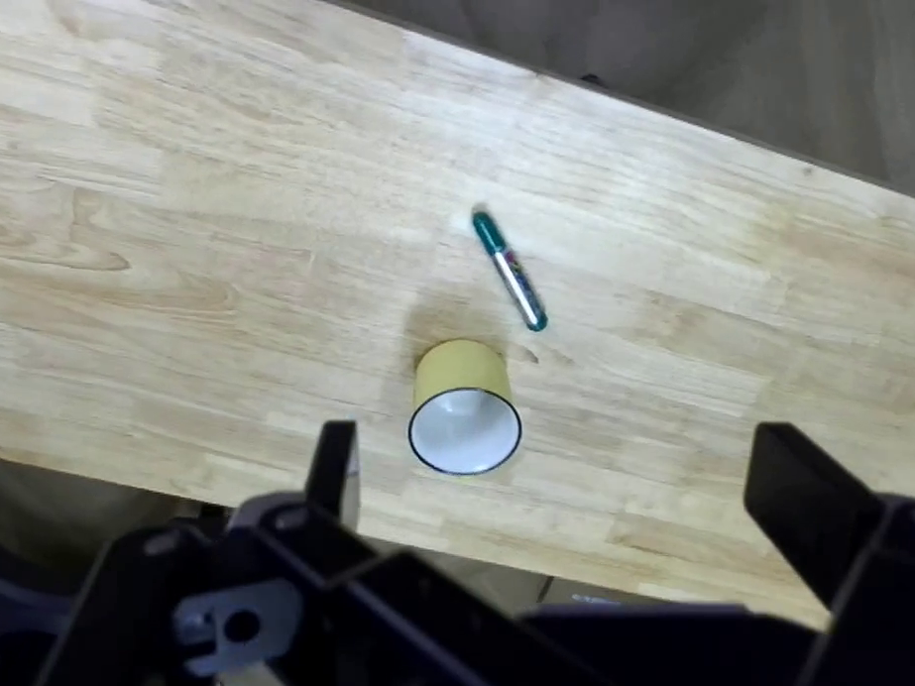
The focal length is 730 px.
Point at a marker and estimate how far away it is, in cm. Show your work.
Location: (500, 251)
Edge pixels: (477, 210), (541, 329)
Span in pixels = √((541 − 477)² + (329 − 210)²) = 135 px
True span ≈ 12.0 cm
Depth = focal length × true span / span in pixels = 730 × 12.0 / 135 = 64.9 cm
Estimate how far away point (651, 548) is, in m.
0.822
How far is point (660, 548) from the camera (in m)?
0.822
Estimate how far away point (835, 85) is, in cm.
120.8
